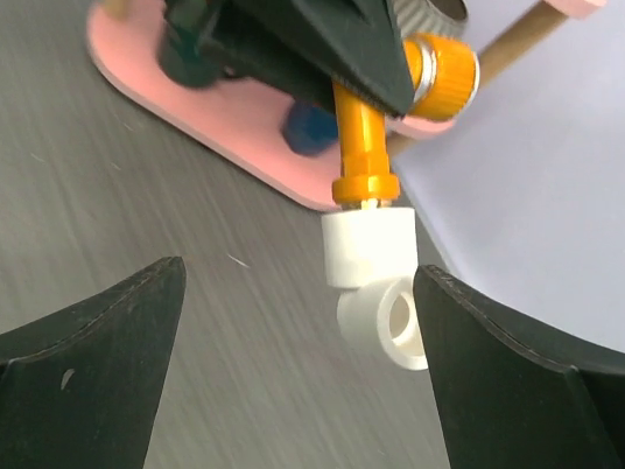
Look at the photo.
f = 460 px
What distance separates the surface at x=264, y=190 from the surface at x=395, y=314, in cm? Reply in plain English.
Close to 40.3 centimetres.
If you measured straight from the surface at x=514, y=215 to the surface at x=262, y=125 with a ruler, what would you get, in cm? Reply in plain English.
About 36.8 centimetres, straight-line.
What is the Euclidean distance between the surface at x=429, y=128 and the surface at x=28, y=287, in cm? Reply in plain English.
Best guess: 39.1 centimetres.
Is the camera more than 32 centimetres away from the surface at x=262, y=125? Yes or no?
Yes
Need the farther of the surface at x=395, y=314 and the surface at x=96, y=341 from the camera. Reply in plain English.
Probably the surface at x=395, y=314.
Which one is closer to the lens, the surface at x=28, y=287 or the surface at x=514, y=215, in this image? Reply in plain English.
It's the surface at x=28, y=287.
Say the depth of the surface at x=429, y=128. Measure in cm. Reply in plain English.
Its depth is about 45.3 centimetres.
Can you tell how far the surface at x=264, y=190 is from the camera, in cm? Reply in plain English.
About 55.5 centimetres from the camera.
